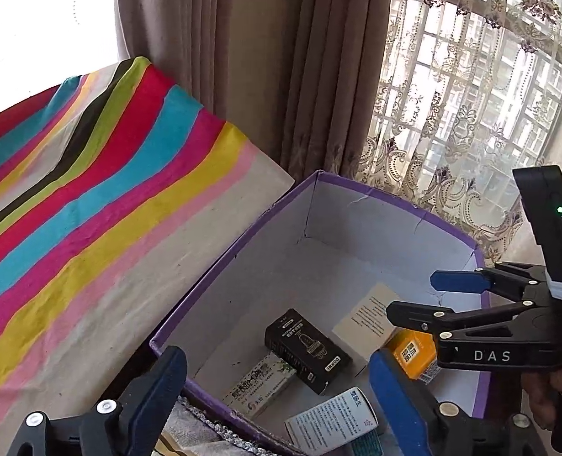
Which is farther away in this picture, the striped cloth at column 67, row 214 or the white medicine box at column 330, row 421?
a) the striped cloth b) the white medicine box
a
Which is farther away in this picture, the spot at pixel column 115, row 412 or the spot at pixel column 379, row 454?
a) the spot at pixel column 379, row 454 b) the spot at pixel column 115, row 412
a
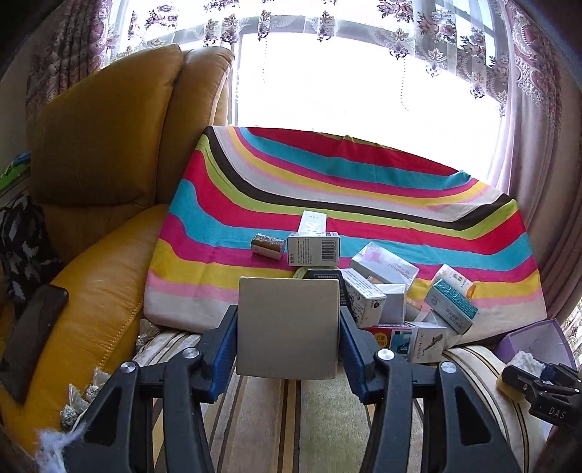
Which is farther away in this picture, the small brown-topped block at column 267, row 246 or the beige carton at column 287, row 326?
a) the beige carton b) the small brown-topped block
b
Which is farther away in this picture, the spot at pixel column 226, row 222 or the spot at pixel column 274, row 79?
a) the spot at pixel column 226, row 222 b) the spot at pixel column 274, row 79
b
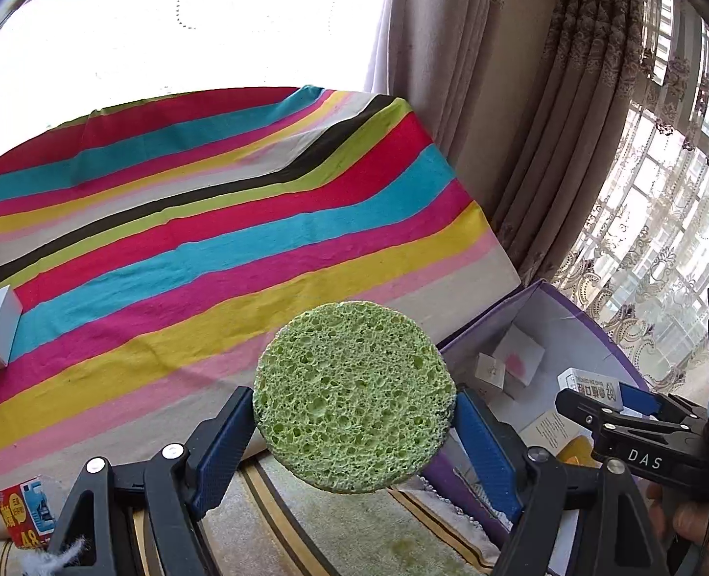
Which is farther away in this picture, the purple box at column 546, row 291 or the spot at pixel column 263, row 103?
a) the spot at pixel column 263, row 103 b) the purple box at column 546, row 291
a
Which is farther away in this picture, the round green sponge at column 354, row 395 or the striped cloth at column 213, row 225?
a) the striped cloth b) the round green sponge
a
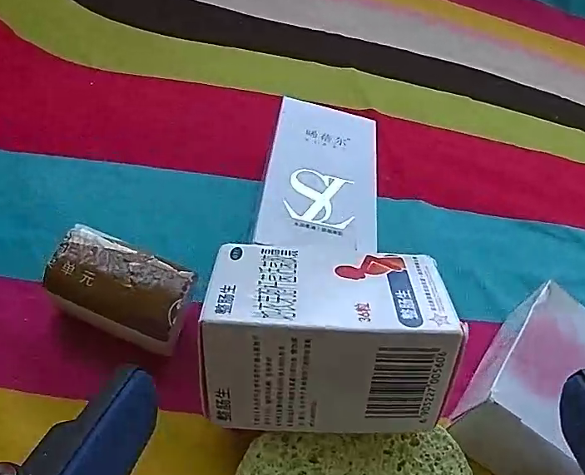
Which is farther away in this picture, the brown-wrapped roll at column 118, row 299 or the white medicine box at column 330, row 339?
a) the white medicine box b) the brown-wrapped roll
b
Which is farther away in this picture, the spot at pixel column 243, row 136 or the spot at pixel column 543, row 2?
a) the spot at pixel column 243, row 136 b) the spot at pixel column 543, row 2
b
